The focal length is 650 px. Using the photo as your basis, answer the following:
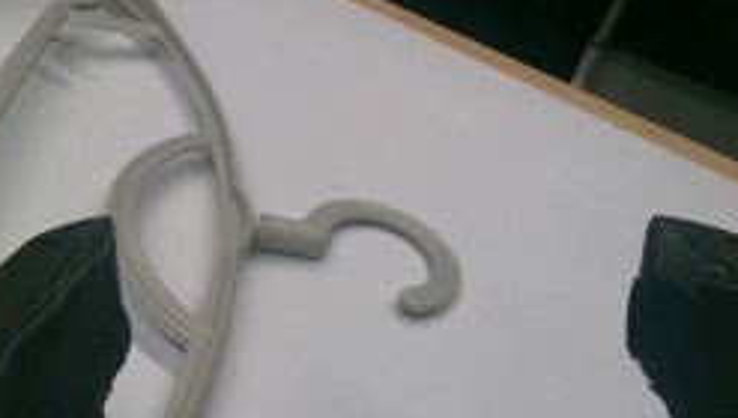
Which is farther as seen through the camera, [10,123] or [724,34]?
[724,34]

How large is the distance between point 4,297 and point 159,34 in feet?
1.009

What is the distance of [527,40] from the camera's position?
5.646 ft

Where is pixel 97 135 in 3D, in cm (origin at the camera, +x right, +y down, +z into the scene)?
(-11.7, -3.2, 27.1)

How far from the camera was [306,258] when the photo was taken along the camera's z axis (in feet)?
0.814

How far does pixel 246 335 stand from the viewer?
0.208m

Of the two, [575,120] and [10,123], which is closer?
[10,123]

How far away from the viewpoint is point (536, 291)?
0.273m

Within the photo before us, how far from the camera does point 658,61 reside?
1.616m

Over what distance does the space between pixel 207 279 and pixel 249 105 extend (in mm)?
132

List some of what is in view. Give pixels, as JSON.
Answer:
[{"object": "hanger", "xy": [195, 192]}]

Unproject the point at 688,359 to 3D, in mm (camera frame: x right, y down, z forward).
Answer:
(41, 19, 87)

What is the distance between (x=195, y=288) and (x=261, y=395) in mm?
48

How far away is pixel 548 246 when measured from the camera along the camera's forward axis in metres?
0.304

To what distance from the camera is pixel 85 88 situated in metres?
0.301

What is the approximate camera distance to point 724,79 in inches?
61.99

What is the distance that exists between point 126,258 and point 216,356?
0.049 metres

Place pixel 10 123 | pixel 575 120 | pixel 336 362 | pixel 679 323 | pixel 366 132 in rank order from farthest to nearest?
pixel 575 120
pixel 366 132
pixel 10 123
pixel 336 362
pixel 679 323
